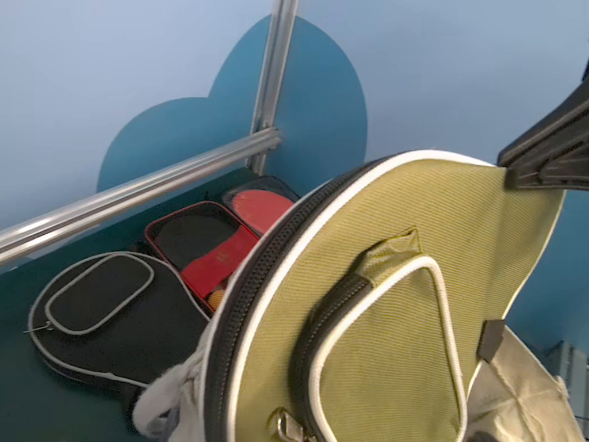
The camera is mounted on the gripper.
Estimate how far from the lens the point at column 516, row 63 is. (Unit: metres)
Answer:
0.609
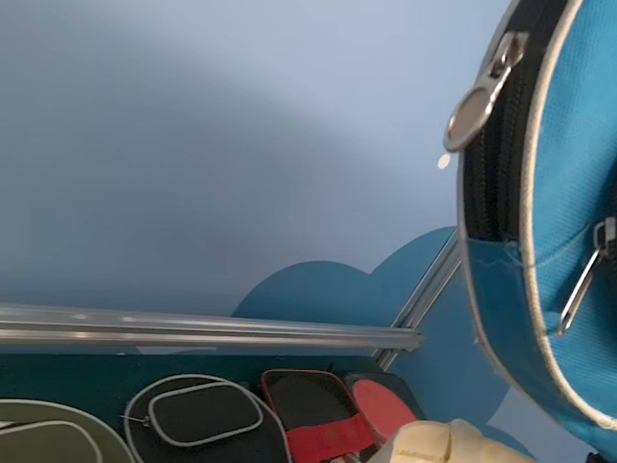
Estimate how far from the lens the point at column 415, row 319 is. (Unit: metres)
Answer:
0.933
